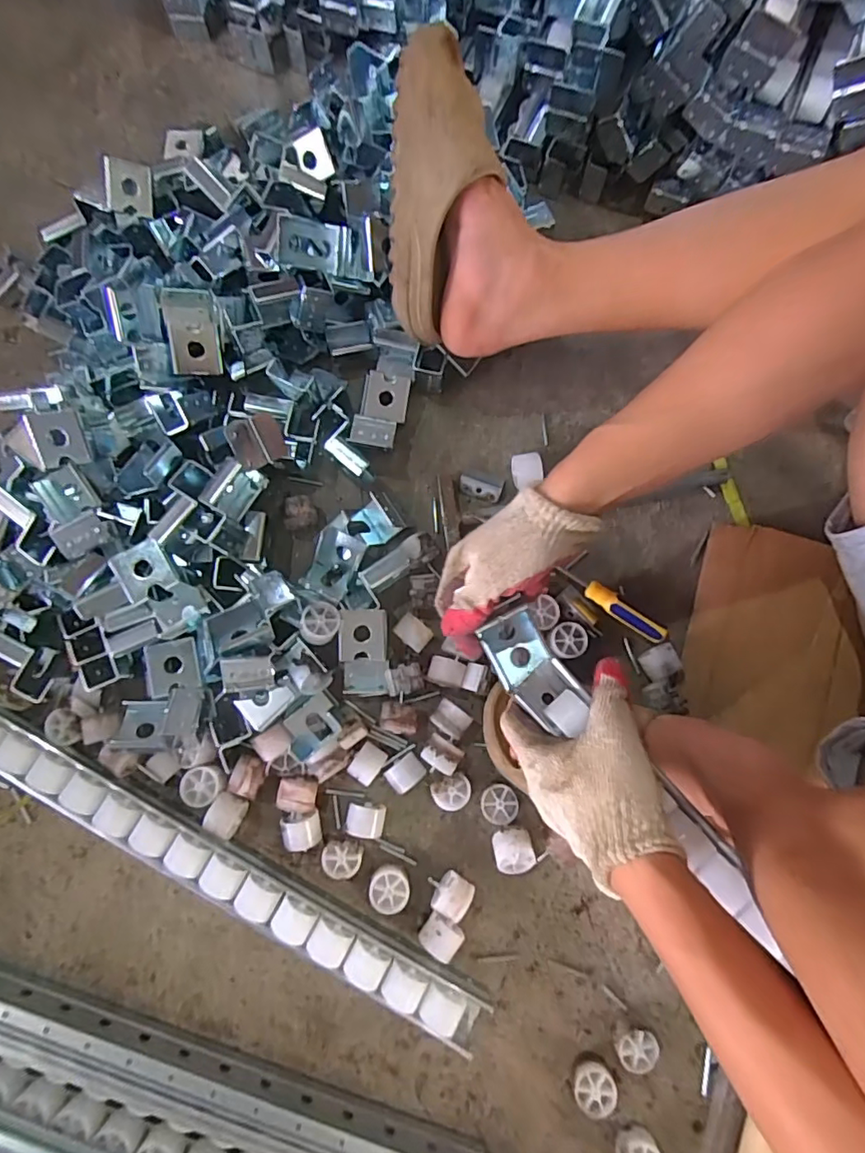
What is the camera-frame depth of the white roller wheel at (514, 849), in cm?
50.1
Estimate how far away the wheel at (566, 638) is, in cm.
53.4
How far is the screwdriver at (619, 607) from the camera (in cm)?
54.5
